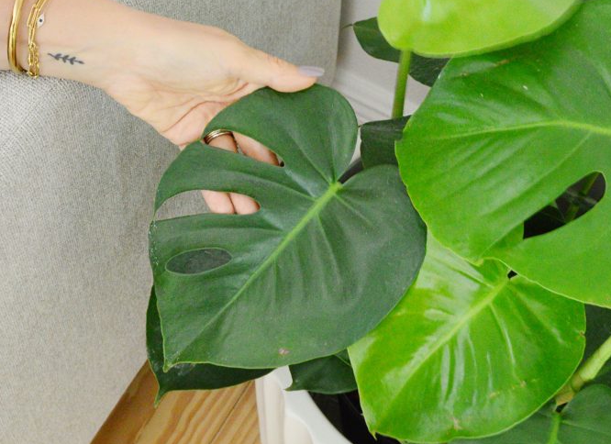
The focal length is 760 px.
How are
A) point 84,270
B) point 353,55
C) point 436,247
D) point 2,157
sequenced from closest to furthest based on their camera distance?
point 436,247
point 2,157
point 84,270
point 353,55

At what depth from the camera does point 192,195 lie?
3.37 feet

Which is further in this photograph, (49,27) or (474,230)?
(49,27)

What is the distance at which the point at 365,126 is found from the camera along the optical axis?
684 millimetres

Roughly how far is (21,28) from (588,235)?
0.55 m

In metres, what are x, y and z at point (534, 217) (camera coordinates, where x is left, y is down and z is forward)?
(-0.20, 0.00, 0.68)

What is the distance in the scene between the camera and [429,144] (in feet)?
1.72

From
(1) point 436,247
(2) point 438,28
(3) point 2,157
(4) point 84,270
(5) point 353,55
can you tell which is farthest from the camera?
(5) point 353,55

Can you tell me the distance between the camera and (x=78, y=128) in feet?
2.44

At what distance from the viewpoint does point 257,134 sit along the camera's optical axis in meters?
0.62

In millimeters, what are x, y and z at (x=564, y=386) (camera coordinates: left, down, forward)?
(-214, 136, 631)

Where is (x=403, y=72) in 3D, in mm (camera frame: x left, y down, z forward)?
(-83, -127, 649)

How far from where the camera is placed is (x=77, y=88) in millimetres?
741

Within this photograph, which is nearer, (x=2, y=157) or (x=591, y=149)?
(x=591, y=149)

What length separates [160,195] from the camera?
59cm

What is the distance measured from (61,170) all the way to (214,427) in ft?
1.82

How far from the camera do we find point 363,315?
549mm

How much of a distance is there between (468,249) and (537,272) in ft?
0.15

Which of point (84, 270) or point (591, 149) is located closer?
point (591, 149)

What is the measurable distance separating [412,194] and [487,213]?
0.17ft

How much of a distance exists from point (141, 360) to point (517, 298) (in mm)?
637

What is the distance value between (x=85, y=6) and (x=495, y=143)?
426 millimetres

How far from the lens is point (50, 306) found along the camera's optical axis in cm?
81
